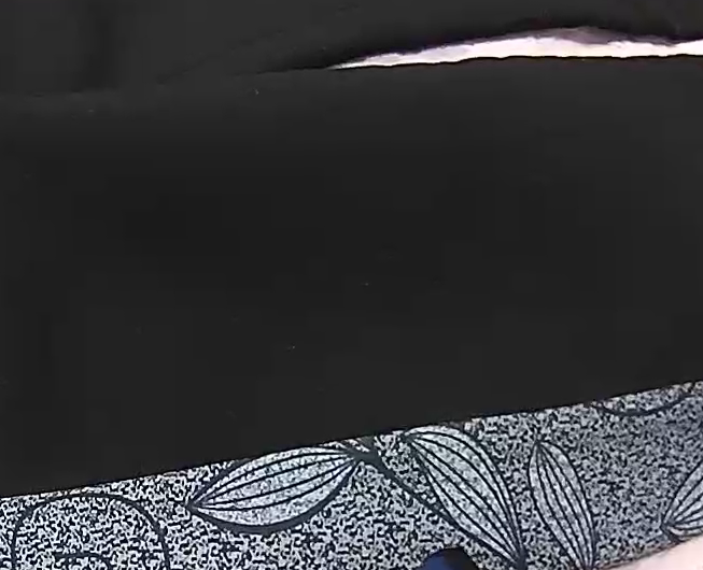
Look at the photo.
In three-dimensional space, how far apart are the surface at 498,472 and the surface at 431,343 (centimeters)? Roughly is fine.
Best guess: 5 centimeters.

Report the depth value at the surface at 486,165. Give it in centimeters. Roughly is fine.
The surface at 486,165 sits about 22 centimeters away.

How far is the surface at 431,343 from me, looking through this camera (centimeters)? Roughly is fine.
Around 22 centimeters.

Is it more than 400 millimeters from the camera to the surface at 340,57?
Nope

